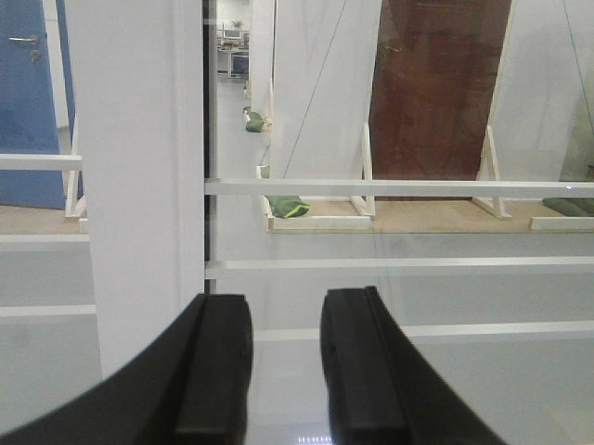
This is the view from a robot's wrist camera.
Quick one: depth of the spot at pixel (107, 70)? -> 0.306 m
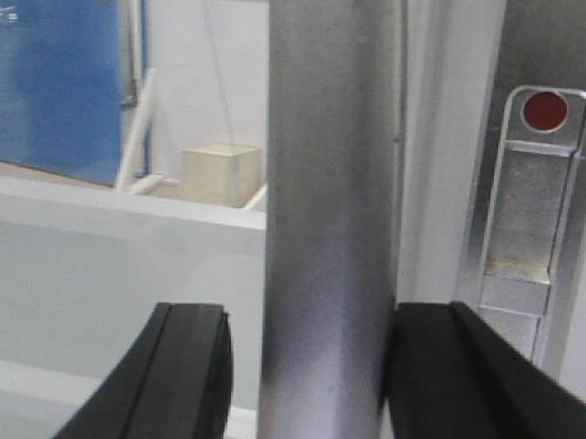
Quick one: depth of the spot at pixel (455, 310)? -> 0.105 m
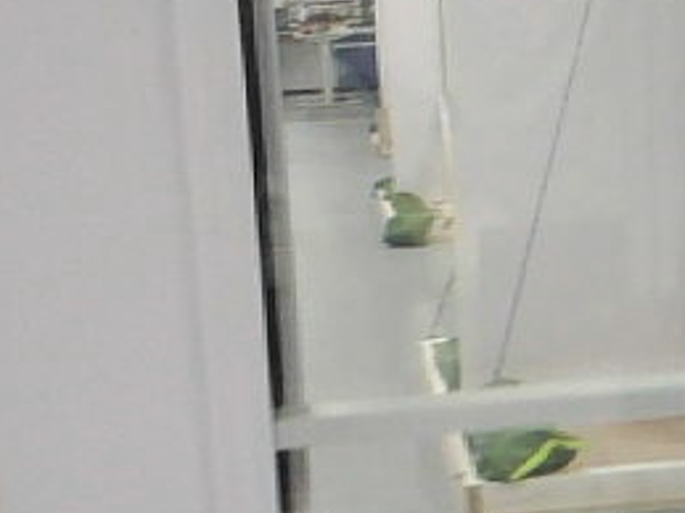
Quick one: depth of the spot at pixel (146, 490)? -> 0.369 m
